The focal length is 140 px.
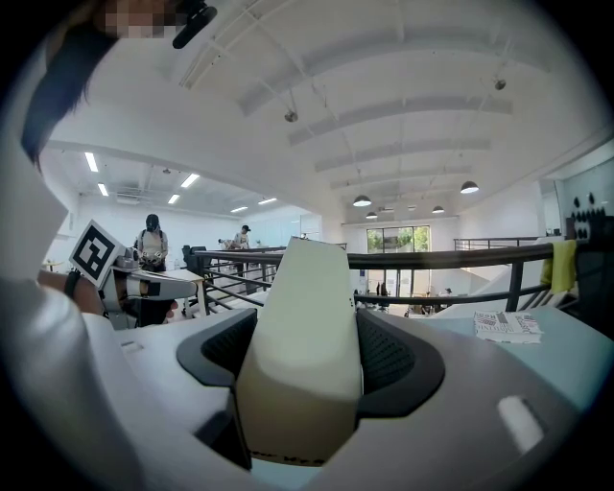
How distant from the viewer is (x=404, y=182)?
13.937 ft

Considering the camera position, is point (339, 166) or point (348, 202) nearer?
point (339, 166)

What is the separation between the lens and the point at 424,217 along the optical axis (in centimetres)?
460.2

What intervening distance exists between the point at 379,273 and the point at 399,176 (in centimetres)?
425.5

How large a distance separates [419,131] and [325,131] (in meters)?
2.180

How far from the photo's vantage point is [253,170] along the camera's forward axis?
2444 millimetres

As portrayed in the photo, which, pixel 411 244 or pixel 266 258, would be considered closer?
pixel 266 258

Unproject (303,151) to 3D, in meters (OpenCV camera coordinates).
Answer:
(-0.135, -2.318, 3.445)

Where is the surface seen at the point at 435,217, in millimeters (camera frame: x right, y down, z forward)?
(4809, -827, 4411)

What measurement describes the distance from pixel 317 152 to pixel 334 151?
46.4cm

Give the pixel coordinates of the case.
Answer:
(301,354)

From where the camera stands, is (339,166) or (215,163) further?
(339,166)

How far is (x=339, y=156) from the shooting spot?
3701 millimetres

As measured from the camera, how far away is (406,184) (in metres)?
4.313

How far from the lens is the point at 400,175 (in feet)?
12.825

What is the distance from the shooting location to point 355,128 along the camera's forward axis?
2611mm

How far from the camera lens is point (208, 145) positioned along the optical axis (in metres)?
1.625

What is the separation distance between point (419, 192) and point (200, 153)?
6.169 metres
